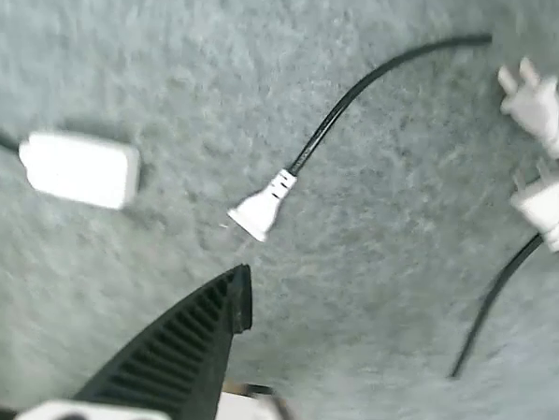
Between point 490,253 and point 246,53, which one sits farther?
point 490,253

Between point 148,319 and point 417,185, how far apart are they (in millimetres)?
176

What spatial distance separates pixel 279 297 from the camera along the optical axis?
251mm

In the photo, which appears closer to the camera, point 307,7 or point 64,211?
point 307,7

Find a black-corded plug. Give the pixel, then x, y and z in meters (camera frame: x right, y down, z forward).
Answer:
[261,213], at (-0.010, 0.002, 0.236)

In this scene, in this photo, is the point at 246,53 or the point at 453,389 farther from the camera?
the point at 453,389

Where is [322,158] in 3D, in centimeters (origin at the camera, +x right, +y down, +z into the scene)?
(2.4, -2.8, 22.8)

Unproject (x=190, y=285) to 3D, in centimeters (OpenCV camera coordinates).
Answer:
(-5.2, 4.4, 24.8)

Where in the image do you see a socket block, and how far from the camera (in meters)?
[78, 168], 0.211 meters

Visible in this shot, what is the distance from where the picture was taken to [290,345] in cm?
26.0

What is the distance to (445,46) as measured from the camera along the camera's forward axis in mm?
212

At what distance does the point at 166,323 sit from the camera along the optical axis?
100 mm

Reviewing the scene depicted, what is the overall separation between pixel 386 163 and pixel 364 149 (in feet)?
0.049

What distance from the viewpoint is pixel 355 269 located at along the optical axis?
9.67 inches

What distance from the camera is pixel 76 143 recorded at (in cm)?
21.0

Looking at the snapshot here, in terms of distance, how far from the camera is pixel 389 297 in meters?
0.251

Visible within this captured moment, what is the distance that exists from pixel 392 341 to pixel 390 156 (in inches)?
4.52

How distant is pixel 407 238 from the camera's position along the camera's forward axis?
241mm
